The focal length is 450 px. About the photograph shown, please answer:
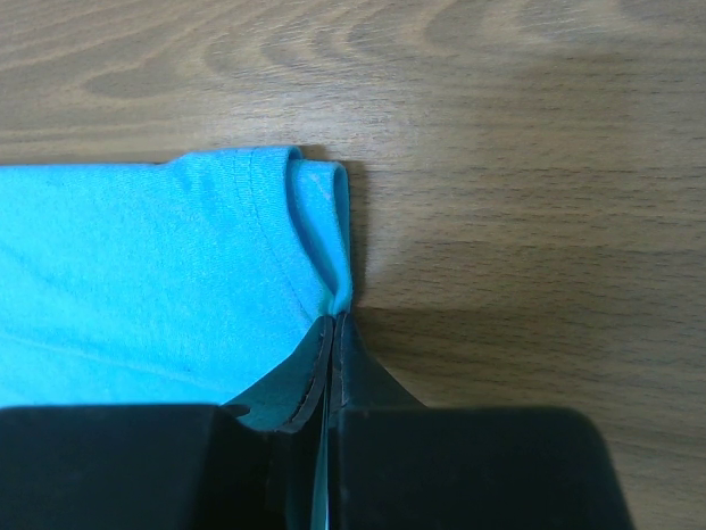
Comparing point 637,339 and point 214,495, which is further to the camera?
point 637,339

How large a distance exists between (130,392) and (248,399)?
5.98 inches

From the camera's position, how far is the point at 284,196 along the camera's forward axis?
5.33 inches

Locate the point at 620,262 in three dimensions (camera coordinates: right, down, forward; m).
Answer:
(0.072, -0.001, 0.120)

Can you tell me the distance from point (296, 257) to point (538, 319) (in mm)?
76

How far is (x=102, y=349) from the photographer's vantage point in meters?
0.20

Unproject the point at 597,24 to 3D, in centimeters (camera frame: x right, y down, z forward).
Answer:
(6.0, -5.9, 10.9)

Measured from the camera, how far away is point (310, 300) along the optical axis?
0.15 meters

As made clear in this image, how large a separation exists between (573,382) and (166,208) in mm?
146

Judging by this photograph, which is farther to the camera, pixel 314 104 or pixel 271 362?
pixel 271 362

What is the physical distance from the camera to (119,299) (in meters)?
0.19

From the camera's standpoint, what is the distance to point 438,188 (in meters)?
0.13

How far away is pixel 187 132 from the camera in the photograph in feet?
0.53

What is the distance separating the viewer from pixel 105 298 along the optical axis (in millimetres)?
191

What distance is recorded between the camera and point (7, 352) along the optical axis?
0.23m

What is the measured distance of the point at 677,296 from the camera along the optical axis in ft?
0.39

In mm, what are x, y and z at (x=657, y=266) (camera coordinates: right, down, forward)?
(80, 0, 117)

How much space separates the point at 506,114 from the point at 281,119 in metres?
0.07

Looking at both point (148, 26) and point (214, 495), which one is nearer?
point (214, 495)

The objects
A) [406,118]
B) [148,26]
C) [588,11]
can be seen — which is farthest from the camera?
[148,26]

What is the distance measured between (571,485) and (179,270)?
0.16 meters

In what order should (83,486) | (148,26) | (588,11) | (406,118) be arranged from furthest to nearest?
(148,26) > (406,118) > (588,11) > (83,486)

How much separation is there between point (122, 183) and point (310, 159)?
0.240ft
